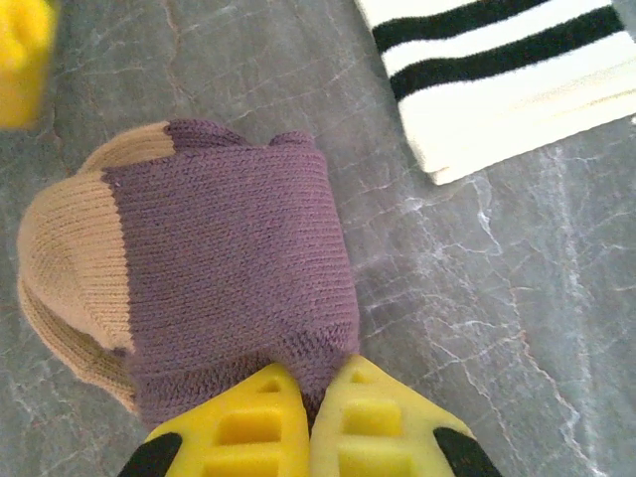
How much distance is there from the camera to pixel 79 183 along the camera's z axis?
0.093 m

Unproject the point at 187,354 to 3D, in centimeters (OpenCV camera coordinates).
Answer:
(-2.8, 2.6, 8.7)

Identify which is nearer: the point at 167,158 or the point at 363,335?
the point at 167,158

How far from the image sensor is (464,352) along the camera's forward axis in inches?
4.68

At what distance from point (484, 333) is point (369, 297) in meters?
0.036

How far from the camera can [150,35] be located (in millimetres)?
153

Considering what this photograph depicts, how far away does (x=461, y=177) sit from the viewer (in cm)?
12.7

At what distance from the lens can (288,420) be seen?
6.7 centimetres

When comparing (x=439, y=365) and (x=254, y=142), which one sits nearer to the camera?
(x=439, y=365)

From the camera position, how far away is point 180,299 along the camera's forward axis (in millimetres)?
89

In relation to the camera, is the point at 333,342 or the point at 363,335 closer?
the point at 333,342

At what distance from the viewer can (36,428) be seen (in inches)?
5.29

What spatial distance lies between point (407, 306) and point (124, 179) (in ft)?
0.290

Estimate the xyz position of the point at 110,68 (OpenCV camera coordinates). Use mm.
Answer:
(-80, -68, 154)

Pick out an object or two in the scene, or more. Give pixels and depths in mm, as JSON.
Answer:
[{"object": "dark purple sock", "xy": [234, 258], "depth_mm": 89}]

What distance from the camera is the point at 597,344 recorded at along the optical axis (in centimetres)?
11.4

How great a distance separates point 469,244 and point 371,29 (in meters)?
0.078

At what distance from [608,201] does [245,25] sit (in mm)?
139
